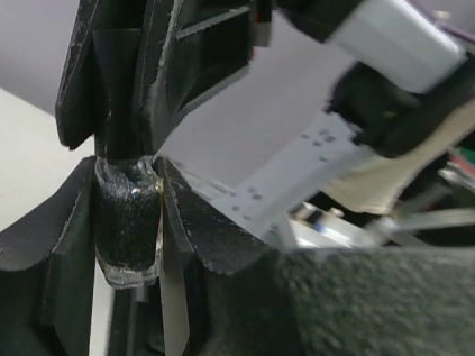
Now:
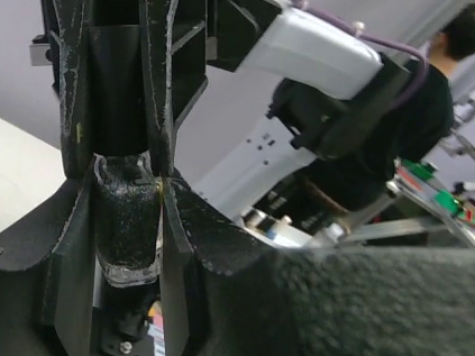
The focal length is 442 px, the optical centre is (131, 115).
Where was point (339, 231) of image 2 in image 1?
[389, 222]
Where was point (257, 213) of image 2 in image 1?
[305, 207]
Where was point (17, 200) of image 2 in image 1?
hidden
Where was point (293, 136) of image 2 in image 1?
[354, 133]
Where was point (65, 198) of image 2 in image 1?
on the gripper
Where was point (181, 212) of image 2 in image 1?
on the gripper
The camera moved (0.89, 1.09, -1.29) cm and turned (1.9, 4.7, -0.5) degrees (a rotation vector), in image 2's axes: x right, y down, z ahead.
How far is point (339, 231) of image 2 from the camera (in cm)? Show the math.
Same point in image 1: (389, 222)
Lens distortion: small
Without the rotation = (389, 222) rotated by (-1.9, -4.7, 0.5) degrees = (343, 235)
Parallax in x = 343 - 339 = 4 px, too small to triangulate
Depth by eye ≈ 99.0 cm
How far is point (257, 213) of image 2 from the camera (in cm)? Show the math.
Same point in image 1: (305, 207)
Lens distortion: small
Without the rotation = (305, 207) rotated by (-1.9, -4.7, 0.5) degrees = (265, 221)
Parallax in x = 265 - 257 = 8 px, too small to triangulate
Depth by eye ≈ 95.4 cm
